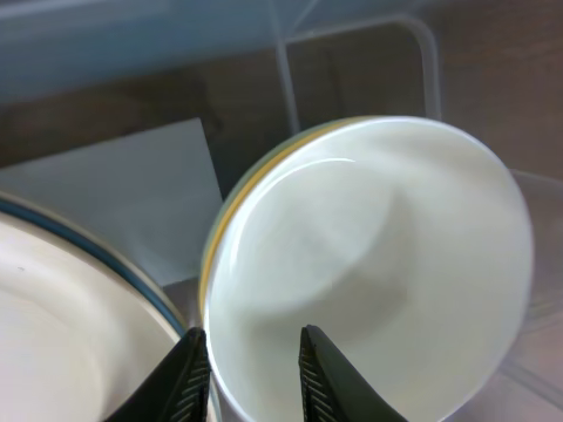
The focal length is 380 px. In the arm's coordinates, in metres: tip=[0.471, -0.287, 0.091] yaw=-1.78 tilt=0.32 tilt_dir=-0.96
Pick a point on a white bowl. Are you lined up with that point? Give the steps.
White bowl: at (370, 245)
Going straight down, the gripper lands at: (214, 241)
Error right in the picture ≈ 0.062 m
Error up in the picture ≈ 0.005 m
Picture right, in the arm's axes = (cos(yaw), sin(yaw)) = (cos(-1.78), sin(-1.78)) = (-0.208, -0.978)
Picture up, in the arm's axes = (-sin(yaw), cos(yaw)) = (0.978, -0.208)
Move = error right × picture right + error up × picture up = 0.062 × (-0.208, -0.978) + 0.005 × (0.978, -0.208) = (-0.008, -0.062) m
Target = tip + move = (0.471, -0.287) + (-0.008, -0.062) = (0.463, -0.349) m
Length of the move = √((-0.008)² + (-0.062)²) = 0.063 m
Lined up (within 0.02 m)? 0.063 ≥ 0.02, so no
